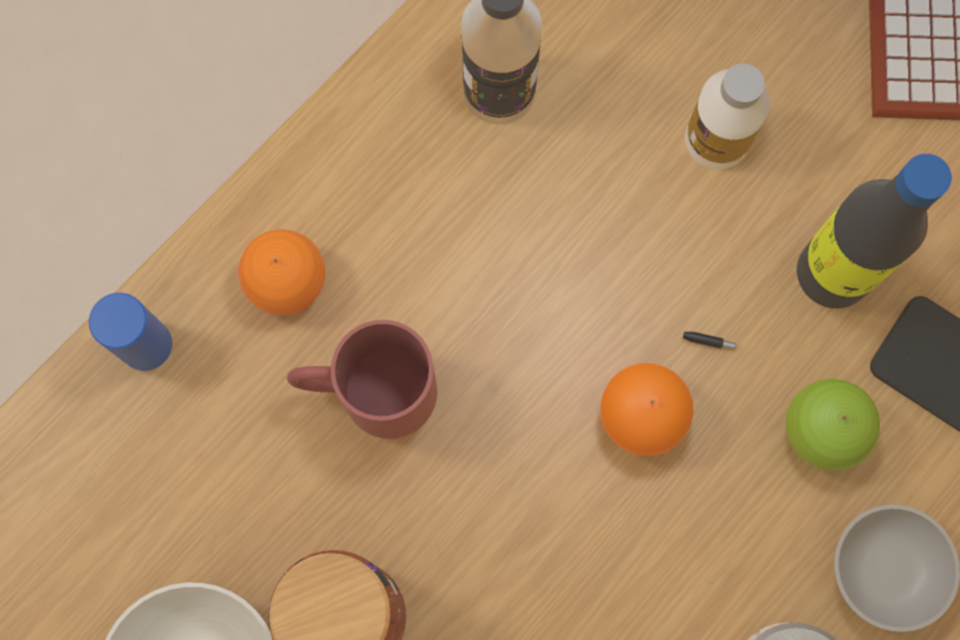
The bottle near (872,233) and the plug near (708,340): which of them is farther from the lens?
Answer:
The plug
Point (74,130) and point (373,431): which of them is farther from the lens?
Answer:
Point (74,130)
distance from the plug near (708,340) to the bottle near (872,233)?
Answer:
17.9cm
